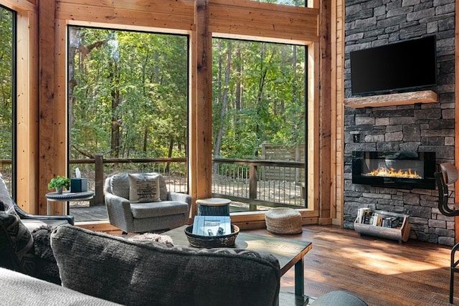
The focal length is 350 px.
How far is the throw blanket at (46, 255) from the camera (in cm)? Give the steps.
Edge pixels: (41, 226), (50, 282)
Real size ≈ 19.9 cm
Size in pixels = √((50 - 41)² + (282 - 226)²) = 57 px
Distance = focal length × real size / size in pixels = 350 × 19.9 / 57 = 122.2 cm
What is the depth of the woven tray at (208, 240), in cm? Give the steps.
Edge pixels: (184, 233), (239, 233)
Real size ≈ 35.0 cm
Size in pixels = 239 - 184 = 55 px
Distance = focal length × real size / size in pixels = 350 × 35.0 / 55 = 222.7 cm
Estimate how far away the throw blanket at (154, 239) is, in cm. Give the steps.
Edge pixels: (128, 237), (174, 245)
Real size ≈ 28.0 cm
Size in pixels = √((174 - 128)² + (245 - 237)²) = 47 px
Distance = focal length × real size / size in pixels = 350 × 28.0 / 47 = 208.5 cm
